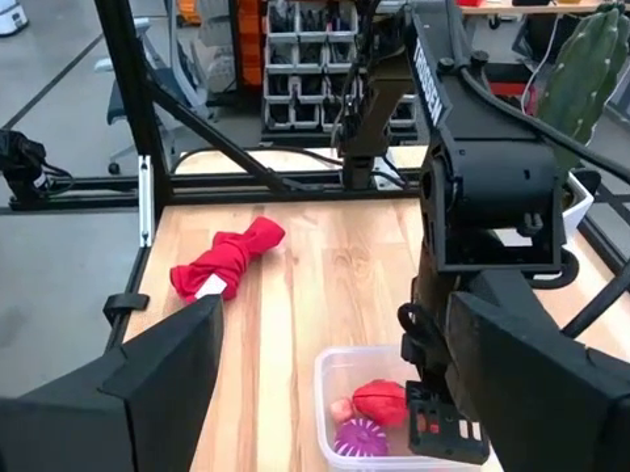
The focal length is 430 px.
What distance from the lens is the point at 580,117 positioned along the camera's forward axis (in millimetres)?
503

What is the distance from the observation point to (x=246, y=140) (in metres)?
2.420

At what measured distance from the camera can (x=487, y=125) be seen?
27.1cm

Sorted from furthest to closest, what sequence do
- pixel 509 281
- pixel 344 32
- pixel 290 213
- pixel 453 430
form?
1. pixel 344 32
2. pixel 290 213
3. pixel 453 430
4. pixel 509 281

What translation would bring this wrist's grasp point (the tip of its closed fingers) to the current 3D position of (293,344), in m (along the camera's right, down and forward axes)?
(-0.034, 0.124, 0.449)

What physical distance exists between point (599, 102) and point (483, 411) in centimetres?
53.4

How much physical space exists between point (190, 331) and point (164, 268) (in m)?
0.615

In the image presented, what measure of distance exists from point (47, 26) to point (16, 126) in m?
2.363

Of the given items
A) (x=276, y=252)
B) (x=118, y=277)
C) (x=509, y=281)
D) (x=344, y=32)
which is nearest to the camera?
(x=509, y=281)

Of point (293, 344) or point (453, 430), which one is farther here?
point (293, 344)

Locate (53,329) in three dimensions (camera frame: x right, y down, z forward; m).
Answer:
(-0.972, 0.348, 1.510)

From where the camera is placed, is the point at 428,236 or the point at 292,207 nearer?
the point at 428,236

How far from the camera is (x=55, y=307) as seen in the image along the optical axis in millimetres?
1587

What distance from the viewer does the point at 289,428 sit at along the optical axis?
475 mm

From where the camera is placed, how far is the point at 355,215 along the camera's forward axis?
0.763m

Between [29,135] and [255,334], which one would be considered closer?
[255,334]

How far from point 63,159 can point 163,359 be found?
9.028 ft

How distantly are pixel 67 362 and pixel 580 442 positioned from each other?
167.2 centimetres

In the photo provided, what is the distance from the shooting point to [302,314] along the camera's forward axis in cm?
59.6

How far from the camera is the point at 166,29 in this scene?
2244 mm

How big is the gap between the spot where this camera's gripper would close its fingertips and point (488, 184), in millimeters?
173

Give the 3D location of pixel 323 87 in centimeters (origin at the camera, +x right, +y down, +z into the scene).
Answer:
(4.2, -80.5, 229.9)

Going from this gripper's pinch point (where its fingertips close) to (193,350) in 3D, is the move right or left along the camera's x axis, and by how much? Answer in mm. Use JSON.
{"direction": "left", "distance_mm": 29}

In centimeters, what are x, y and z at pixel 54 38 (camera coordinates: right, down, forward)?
(-256.2, -194.1, 400.2)

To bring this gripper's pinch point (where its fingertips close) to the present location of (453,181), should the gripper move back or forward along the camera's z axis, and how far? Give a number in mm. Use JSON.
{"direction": "forward", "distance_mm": 140}

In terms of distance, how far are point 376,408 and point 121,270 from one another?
1.566 m

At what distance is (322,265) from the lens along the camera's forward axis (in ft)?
2.193
